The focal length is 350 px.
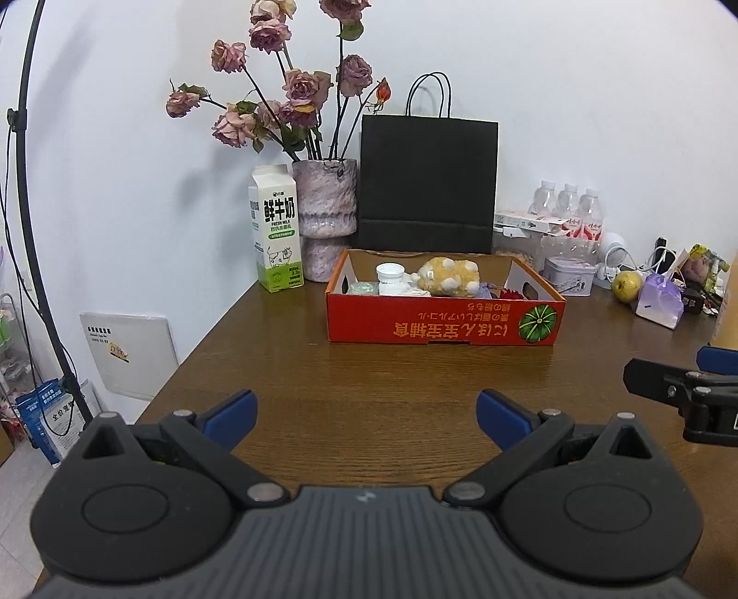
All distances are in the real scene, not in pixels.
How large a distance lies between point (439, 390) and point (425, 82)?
2.011 feet

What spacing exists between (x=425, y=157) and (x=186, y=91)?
0.46 meters

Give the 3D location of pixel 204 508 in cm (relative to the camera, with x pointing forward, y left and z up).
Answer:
(5.0, 3.0, -3.7)

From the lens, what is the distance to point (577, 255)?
67.8 centimetres

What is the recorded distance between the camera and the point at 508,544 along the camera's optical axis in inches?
1.74

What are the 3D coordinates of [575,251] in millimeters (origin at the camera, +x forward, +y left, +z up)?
(675, -474, 127)

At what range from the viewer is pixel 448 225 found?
61.5 centimetres

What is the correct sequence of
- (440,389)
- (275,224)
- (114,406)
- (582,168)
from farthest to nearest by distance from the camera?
(114,406) > (582,168) > (275,224) > (440,389)

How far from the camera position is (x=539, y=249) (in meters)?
0.68

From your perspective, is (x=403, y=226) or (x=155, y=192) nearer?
(x=403, y=226)

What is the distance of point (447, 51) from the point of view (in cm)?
56.8

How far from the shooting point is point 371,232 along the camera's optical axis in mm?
633

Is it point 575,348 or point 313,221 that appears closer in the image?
point 575,348

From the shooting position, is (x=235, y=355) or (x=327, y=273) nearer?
(x=235, y=355)

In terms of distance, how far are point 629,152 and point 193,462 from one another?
972mm

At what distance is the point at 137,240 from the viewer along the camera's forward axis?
0.78 meters

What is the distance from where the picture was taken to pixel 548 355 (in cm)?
42.4

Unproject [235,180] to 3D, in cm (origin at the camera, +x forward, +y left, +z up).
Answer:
(71.2, 30.4, 29.2)

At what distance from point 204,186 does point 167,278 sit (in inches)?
10.97

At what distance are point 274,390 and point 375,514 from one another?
0.33m

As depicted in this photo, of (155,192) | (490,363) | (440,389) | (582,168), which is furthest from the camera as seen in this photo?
(155,192)

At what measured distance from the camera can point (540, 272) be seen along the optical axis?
690mm

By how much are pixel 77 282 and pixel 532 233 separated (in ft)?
4.29
